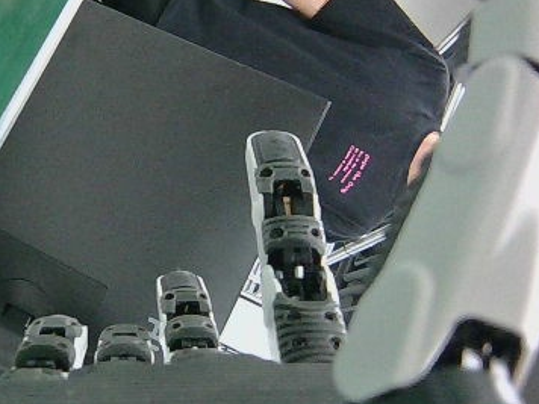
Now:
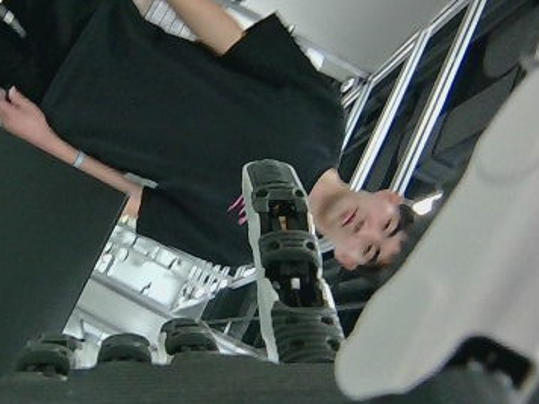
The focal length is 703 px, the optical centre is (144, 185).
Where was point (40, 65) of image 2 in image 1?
hidden
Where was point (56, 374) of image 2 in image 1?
on the gripper
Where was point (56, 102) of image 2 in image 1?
hidden
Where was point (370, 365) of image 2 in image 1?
on the gripper
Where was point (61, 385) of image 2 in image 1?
on the gripper
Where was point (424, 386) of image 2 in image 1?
on the gripper
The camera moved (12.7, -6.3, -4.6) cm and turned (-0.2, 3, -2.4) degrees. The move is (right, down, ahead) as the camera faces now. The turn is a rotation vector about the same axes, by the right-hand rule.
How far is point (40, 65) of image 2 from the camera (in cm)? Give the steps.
Match in image 1: hidden, so can't triangulate
Depth by eye ≈ 152.6 cm
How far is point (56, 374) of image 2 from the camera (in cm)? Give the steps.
Match in image 1: it moves with the camera, so can't triangulate
Depth by eye ≈ 17.1 cm
